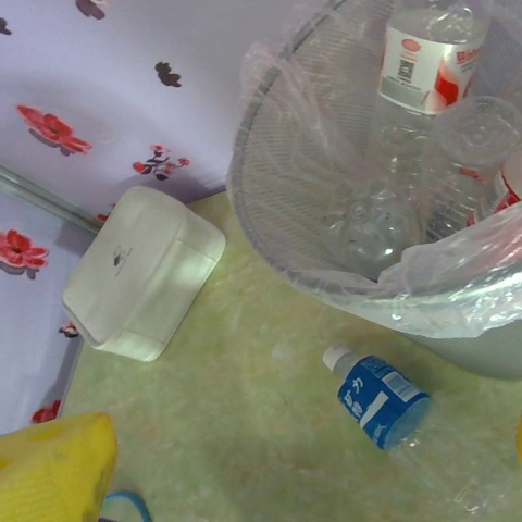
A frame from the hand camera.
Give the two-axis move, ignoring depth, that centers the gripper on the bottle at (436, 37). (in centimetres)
Right: 8.1 cm; up: 9.0 cm.
